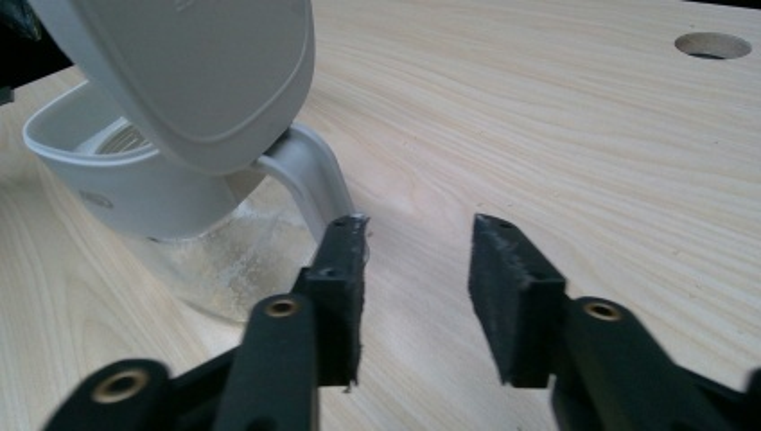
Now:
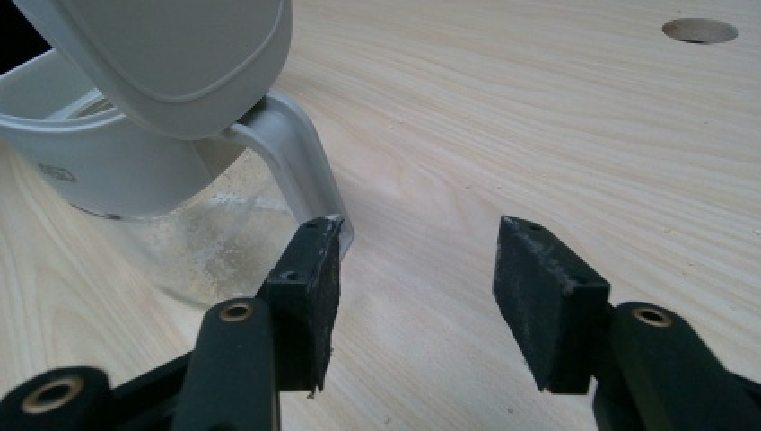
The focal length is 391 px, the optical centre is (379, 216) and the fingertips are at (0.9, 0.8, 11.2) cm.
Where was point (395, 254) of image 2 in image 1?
[409, 270]
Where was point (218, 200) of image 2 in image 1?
[242, 223]
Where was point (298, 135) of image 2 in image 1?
[319, 163]
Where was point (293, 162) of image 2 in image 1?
[314, 189]
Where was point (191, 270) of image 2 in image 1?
[214, 285]
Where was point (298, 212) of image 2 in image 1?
[317, 232]
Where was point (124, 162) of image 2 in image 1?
[159, 192]
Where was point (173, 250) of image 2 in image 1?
[199, 269]
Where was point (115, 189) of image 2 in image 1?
[150, 215]
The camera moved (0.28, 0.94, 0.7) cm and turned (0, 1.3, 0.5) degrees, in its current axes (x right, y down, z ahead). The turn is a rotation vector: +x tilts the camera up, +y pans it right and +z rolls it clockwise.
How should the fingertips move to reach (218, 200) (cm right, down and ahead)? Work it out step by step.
In image 1: (242, 223)
Lens distortion: small
Without the rotation = (242, 223) rotated by (0, -1.3, -0.5) degrees = (232, 224)
Parallax in y = 224 − 200 = 24 px
Pixels from centre = 224 − 216 = 8 px
Depth = (focal length × move down − pixels from centre × move ahead) / parallax = (391 × 0.94 − 8 × 0.7) / 24 = (367.54 − 5.6) / 24 = 361.94 / 24 = 15.1 cm
Right of the camera = (x − centre x) × depth / focal length = (218 − 379) × 15.1 / 391 = -6.2 cm
Down from the camera = (y − centre y) × depth / focal length = (200 − 216) × 15.1 / 391 = -0.6 cm
Offset = (right, down, depth) − fingertips = (-6.2, -0.6, 15.1) − (0.9, 0.8, 11.2) = (-7.1, -1.4, 3.9) cm
Between the fingers? no
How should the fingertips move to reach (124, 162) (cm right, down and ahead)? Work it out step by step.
In image 1: (159, 192)
Lens distortion: small
Without the rotation = (159, 192) rotated by (0, -1.3, -0.5) degrees = (147, 194)
Parallax in y = 194 − 162 = 32 px
Pixels from centre = 194 − 216 = -22 px
Depth = (focal length × move down − pixels from centre × move ahead) / parallax = (391 × 0.94 − (-22) × 0.7) / 32 = (367.54 − (-15.4)) / 32 = 382.94 / 32 = 12.0 cm
Right of the camera = (x − centre x) × depth / focal length = (124 − 379) × 12.0 / 391 = -7.8 cm
Down from the camera = (y − centre y) × depth / focal length = (162 − 216) × 12.0 / 391 = -1.7 cm
Offset = (right, down, depth) − fingertips = (-7.8, -1.7, 12.0) − (0.9, 0.8, 11.2) = (-8.7, -2.5, 0.8) cm
Between the fingers? no
